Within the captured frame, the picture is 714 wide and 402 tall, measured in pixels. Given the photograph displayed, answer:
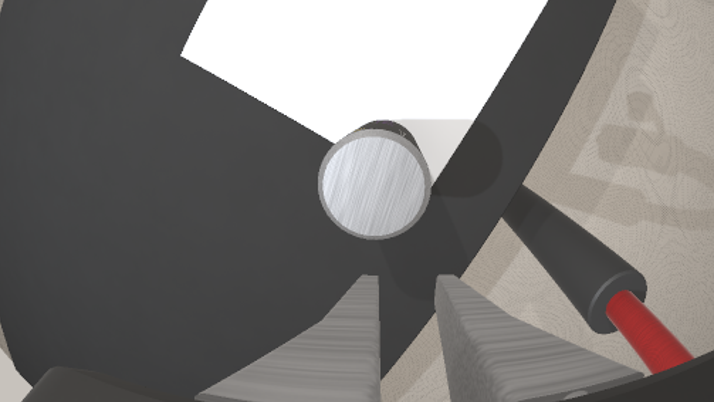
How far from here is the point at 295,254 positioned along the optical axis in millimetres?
348

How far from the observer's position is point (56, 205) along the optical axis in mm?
381

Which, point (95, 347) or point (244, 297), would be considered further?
point (95, 347)

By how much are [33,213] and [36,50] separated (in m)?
0.265

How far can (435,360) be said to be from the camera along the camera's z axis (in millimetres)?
1404

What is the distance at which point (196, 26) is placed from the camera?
0.292m

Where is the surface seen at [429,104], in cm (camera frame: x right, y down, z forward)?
(6.4, -8.6, 29.0)

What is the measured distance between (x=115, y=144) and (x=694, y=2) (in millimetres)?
2031

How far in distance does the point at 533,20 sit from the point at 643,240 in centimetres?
146.0

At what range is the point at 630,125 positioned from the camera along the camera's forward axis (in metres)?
1.018

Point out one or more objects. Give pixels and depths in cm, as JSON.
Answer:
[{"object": "can", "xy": [375, 181], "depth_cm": 19.1}]

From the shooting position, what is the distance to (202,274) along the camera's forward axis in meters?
0.371

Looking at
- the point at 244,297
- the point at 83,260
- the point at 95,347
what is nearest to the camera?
the point at 244,297

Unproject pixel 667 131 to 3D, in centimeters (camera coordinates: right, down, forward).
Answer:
(130.4, -29.7, 99.2)

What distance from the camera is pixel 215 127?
1.049 ft

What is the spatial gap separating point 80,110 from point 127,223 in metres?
0.165

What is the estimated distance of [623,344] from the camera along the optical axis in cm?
129.1
